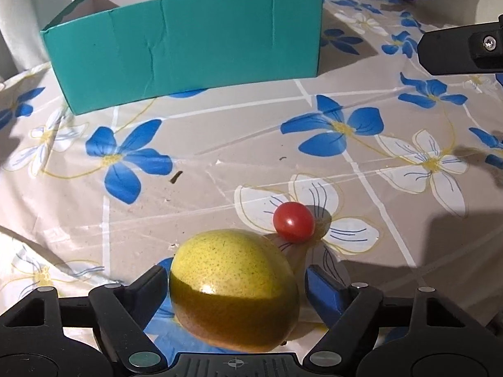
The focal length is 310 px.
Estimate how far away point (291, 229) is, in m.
0.185
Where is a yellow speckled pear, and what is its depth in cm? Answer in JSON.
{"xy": [234, 296], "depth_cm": 10.8}
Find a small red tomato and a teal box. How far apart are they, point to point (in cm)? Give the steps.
Small red tomato: at (294, 222), depth ≈ 18.5 cm
Teal box: at (189, 28), depth ≈ 25.8 cm
Difference across the image ≈ 19.2 cm
Depth difference = 25.8 − 18.5 = 7.3 cm
Distance = √(difference across the image² + depth difference²) = √(19.2² + 7.3²) = 20.5 cm
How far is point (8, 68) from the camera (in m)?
0.412
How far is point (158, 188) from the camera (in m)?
0.233
